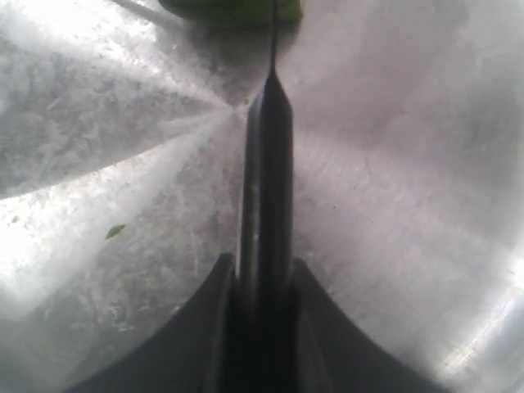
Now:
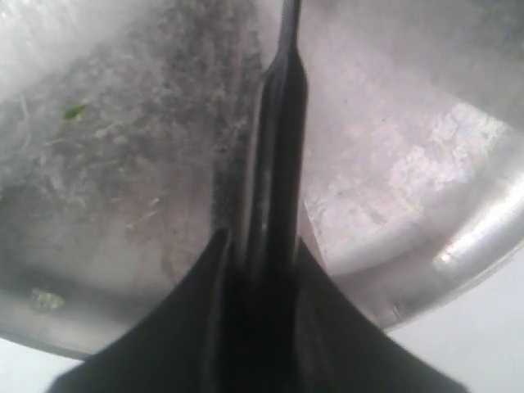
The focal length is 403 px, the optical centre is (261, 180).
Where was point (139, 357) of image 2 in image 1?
on the gripper
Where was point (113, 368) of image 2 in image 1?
on the gripper
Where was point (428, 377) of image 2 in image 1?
on the gripper
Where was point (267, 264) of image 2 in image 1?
moved
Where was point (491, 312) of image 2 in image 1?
out of view
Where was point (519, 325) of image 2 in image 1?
out of view
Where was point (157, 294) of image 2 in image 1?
out of view
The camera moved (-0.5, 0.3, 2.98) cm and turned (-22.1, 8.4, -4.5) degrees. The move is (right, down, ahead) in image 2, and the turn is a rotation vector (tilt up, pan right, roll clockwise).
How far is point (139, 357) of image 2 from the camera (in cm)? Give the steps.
In image 1: it moves with the camera, so can't triangulate
Depth by eye ~ 6.3 cm
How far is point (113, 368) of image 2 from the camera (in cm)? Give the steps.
In image 1: it moves with the camera, so can't triangulate
Depth by eye ~ 6.0 cm
